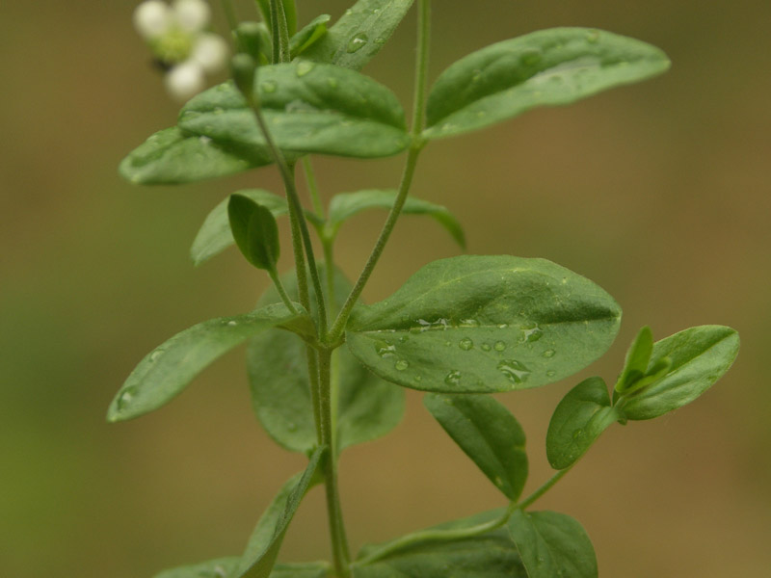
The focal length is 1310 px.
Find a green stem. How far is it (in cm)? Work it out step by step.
Position in the image: (297, 223)
Opposite edges: (252, 94), (326, 333)
Size in pixels = √((326 − 252)² + (333 − 94)²) = 250 px
Physical size ≈ 1.9 cm
Distance = focal length × physical size / size in pixels = 1310 × 1.9 / 250 = 10.0 cm
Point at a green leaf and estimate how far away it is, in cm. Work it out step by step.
Position in the image: (485, 327)
Opposite edges: (346, 338), (620, 315)
Size in pixels = √((620 − 346)² + (338 − 315)²) = 275 px
Physical size ≈ 2.3 cm
Distance = focal length × physical size / size in pixels = 1310 × 2.3 / 275 = 11.0 cm
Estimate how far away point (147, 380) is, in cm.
9.8
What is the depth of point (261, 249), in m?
0.11
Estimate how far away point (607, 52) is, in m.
0.10
